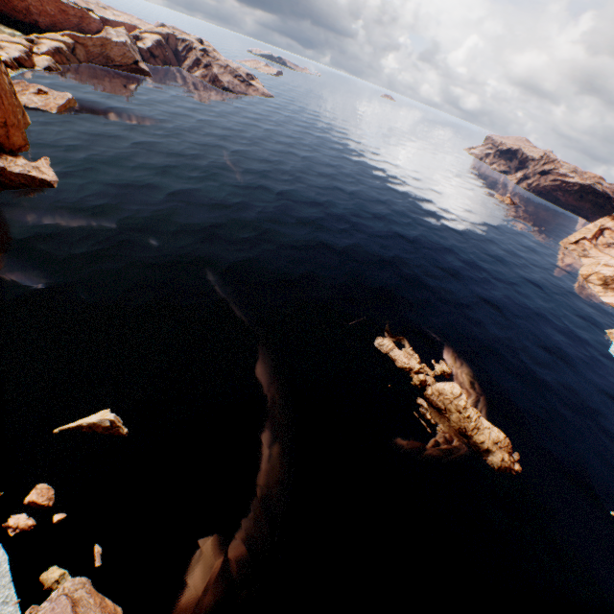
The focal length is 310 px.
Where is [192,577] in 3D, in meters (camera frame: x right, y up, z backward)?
(-6.48, -15.26, -17.34)

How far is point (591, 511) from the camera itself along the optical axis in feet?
91.0

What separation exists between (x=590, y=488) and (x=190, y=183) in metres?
65.0

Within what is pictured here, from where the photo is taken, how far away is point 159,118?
72.1 m

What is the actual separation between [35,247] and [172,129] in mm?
50447

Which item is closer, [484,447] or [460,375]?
[484,447]

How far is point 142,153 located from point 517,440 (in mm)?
70614

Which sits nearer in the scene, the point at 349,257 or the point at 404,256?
the point at 349,257

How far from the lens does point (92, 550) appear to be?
17.0 meters

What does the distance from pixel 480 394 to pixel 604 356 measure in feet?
104

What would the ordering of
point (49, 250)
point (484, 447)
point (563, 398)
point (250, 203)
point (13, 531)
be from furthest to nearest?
point (250, 203) → point (563, 398) → point (49, 250) → point (484, 447) → point (13, 531)

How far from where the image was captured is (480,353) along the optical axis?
132ft

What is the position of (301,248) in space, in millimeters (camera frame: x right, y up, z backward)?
(-808, 8886, -47000)

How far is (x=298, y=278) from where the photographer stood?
4109cm

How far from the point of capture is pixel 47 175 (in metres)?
41.6

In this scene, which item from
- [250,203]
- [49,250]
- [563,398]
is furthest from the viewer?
[250,203]

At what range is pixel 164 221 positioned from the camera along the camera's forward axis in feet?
138

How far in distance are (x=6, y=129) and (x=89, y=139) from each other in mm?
13413

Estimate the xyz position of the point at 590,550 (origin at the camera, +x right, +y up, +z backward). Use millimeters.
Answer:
(23158, -19867, -25078)

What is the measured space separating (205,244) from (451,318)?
36.0m

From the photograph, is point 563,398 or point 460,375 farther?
point 563,398

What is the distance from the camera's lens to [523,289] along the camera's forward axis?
59.4 meters

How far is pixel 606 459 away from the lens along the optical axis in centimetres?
3294
